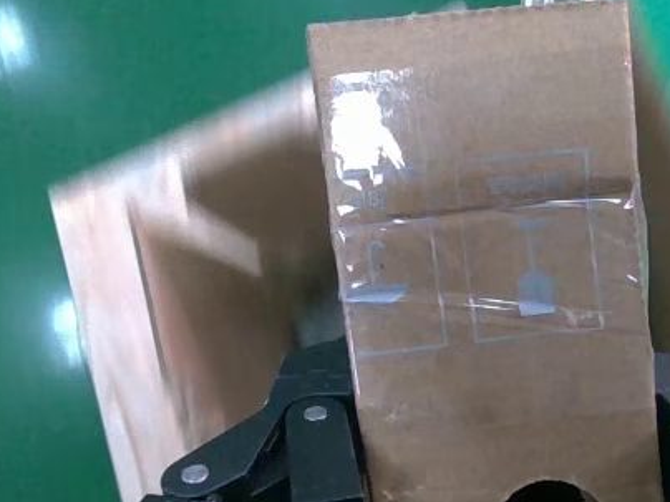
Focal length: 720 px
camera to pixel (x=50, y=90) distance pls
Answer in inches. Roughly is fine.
About 27 inches.
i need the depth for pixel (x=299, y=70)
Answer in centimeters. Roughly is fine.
Looks like 63 centimeters.
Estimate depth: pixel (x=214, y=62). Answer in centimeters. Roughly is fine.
It's roughly 65 centimeters from the lens.
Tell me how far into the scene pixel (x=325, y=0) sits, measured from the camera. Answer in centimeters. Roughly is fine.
The camera is 63 centimeters from pixel (x=325, y=0).
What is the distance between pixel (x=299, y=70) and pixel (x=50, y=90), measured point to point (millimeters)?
Somewhere around 230 millimeters.
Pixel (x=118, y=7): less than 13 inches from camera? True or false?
False
